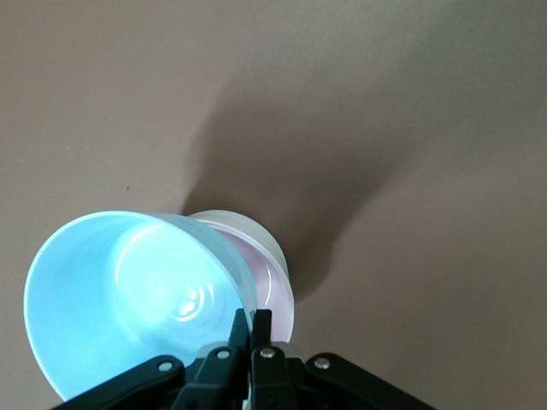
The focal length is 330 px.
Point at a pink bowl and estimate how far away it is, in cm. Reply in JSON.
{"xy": [275, 291], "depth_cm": 22.9}
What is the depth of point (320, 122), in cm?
21.0
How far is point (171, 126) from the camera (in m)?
0.229
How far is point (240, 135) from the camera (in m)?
0.222
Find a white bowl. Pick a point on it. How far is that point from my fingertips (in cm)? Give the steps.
Where the fingertips would meet: pixel (253, 326), depth ≈ 16.4 cm
White bowl: pixel (235, 222), depth ≈ 22.7 cm
Ahead = object depth − fingertip depth = 22.7 − 16.4 = 6.3 cm
Right of the fingertips ≈ -1.7 cm
Down from the fingertips ≈ -4.9 cm
Total distance = √(ahead² + right² + down²) = √(6.3² + (-1.7)² + (-4.9)²) = 8.2 cm
